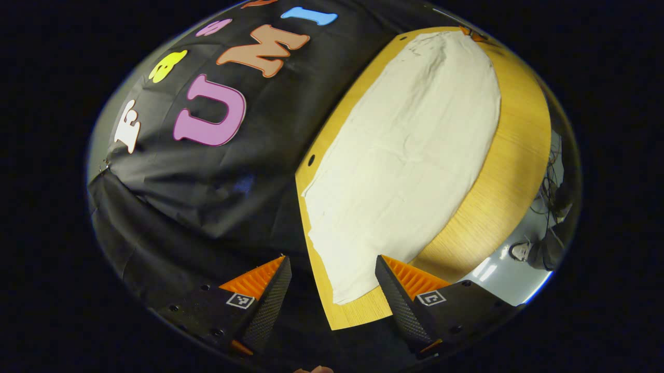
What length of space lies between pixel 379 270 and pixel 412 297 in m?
0.058

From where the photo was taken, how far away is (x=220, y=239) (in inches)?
24.67

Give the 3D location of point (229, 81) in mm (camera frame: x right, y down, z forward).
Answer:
(-394, -477, 411)

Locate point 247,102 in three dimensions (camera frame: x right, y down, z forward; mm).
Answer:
(-324, -385, 497)

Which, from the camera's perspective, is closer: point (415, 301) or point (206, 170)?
point (415, 301)

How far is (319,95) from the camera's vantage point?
60.9 cm

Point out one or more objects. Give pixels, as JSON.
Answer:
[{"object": "wooden table", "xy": [519, 171]}, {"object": "trousers", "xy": [404, 155]}]

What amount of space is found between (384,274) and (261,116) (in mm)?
683

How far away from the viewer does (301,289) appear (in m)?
0.588

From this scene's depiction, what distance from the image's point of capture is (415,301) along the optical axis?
0.066m

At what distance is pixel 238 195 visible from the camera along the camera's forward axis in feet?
2.153

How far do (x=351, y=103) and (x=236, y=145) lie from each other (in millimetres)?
491

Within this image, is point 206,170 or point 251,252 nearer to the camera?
point 206,170

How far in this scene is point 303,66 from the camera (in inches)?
19.77

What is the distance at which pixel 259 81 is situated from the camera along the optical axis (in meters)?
0.471

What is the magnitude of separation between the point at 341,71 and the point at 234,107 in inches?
19.58

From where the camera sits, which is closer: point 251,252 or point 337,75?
point 337,75

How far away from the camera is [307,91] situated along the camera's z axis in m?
0.579
